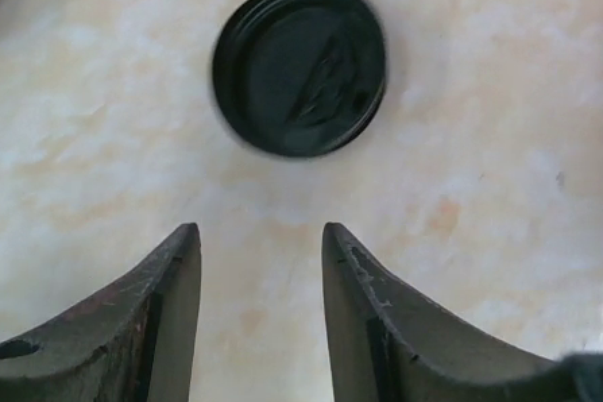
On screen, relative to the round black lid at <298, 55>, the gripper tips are lower.
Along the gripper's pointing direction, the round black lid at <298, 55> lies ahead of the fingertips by 0.154 meters.
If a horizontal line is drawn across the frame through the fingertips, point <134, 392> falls below it.
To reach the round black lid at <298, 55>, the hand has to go right.
